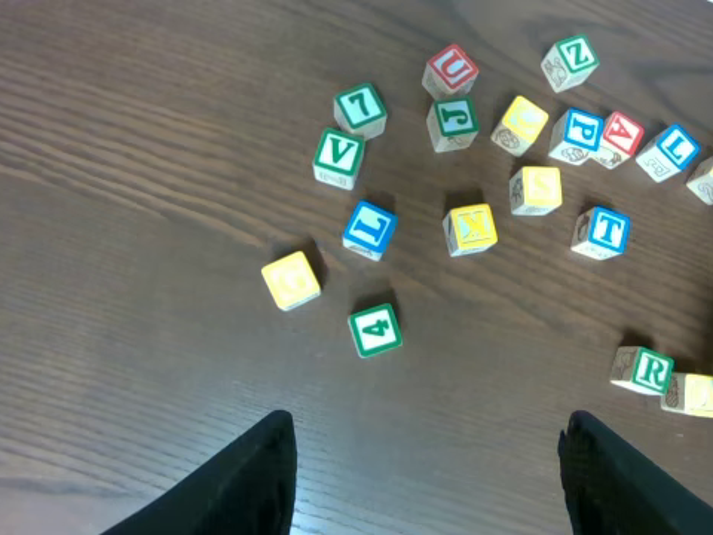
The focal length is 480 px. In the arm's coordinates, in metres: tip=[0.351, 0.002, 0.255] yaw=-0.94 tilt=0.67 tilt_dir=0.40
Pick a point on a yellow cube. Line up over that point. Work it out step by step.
Yellow cube: at (288, 274)
Spot straight below the gripper: (355, 382)
Offset right in the picture ≈ -0.049 m
Offset up in the picture ≈ 0.072 m
Picture right, in the arm's axes = (cos(yaw), sin(yaw)) = (cos(-0.94), sin(-0.94)) = (0.590, -0.808)
Picture up, in the arm's axes = (-sin(yaw), cos(yaw)) = (0.808, 0.590)
Move = offset right * picture right + offset up * picture up = -0.049 * (0.590, -0.808) + 0.072 * (0.808, 0.590) = (0.029, 0.082) m
Goal = tip + move = (0.351, 0.002) + (0.029, 0.082) = (0.380, 0.084) m
Distance to move = sqrt(0.029^2 + 0.082^2) = 0.087 m
Already lined up (within 0.02 m)? 0.087 >= 0.02, so no
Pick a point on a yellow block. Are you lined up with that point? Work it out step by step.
Yellow block: at (526, 118)
Spot straight below the gripper: (355, 382)
Offset right in the picture ≈ 0.121 m
Offset up in the picture ≈ 0.201 m
Picture right, in the arm's axes = (cos(yaw), sin(yaw)) = (cos(-0.94), sin(-0.94)) = (0.590, -0.808)
Picture up, in the arm's axes = (-sin(yaw), cos(yaw)) = (0.808, 0.590)
Move = offset right * picture right + offset up * picture up = 0.121 * (0.590, -0.808) + 0.201 * (0.808, 0.590) = (0.234, 0.021) m
Goal = tip + move = (0.351, 0.002) + (0.234, 0.021) = (0.585, 0.023) m
Distance to move = sqrt(0.234^2 + 0.021^2) = 0.235 m
Lined up (within 0.02 m)? 0.235 >= 0.02, so no
